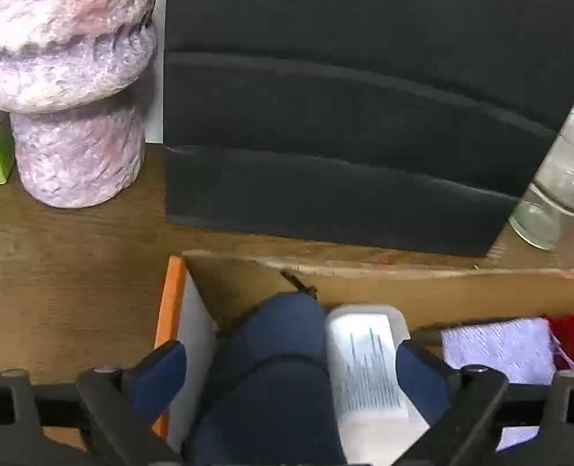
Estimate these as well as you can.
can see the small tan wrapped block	no
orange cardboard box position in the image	<175, 299>
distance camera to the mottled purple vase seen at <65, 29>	19.2 cm
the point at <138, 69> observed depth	24.3 cm
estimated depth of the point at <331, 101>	24.2 cm
